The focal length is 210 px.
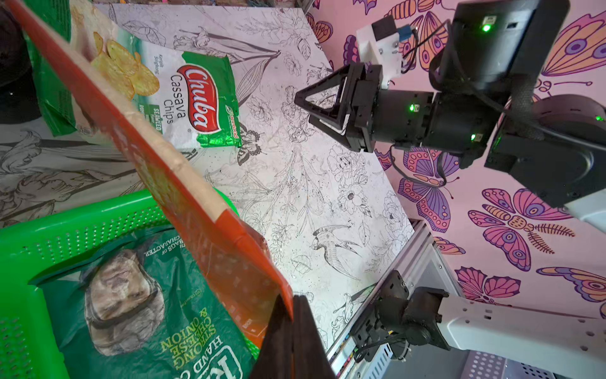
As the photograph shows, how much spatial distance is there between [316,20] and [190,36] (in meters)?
0.406

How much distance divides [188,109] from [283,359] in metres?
0.390

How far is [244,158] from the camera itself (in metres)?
0.413

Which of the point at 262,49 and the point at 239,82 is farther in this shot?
the point at 262,49

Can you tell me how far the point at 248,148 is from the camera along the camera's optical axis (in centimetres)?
42.3

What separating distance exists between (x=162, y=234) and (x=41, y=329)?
0.136 meters

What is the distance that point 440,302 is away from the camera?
37.3cm

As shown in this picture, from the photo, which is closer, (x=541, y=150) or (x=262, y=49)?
(x=541, y=150)

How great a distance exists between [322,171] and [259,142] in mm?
163

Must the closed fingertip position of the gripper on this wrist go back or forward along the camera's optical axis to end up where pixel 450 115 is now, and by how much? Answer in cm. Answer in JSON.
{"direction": "forward", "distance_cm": 10.6}

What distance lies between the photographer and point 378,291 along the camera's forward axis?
493 mm

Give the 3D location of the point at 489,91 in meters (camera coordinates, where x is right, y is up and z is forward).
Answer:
(0.162, 0.073, 0.175)

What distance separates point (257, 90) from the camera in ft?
1.528

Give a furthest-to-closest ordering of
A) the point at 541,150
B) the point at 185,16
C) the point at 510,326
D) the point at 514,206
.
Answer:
the point at 514,206 → the point at 185,16 → the point at 510,326 → the point at 541,150

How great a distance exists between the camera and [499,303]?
59.2 centimetres

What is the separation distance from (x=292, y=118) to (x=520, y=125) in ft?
1.274

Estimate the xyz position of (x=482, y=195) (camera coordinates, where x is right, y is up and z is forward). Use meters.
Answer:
(0.463, -0.022, 0.519)

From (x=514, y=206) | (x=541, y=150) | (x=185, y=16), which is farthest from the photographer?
(x=514, y=206)

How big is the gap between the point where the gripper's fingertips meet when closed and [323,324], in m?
0.381

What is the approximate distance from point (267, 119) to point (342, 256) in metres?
0.329

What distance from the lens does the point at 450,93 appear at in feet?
0.657

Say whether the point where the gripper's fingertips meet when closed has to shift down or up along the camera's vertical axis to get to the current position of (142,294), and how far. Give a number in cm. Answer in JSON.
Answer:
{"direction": "down", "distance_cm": 7.8}

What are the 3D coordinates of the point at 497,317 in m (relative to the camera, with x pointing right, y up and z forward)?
(0.298, -0.180, 0.309)

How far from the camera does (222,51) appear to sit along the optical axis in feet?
1.460

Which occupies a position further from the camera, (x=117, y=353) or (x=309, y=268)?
(x=309, y=268)

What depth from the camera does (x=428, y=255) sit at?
62.2cm

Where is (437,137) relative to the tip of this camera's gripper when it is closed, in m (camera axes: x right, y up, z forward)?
(0.144, 0.095, 0.115)
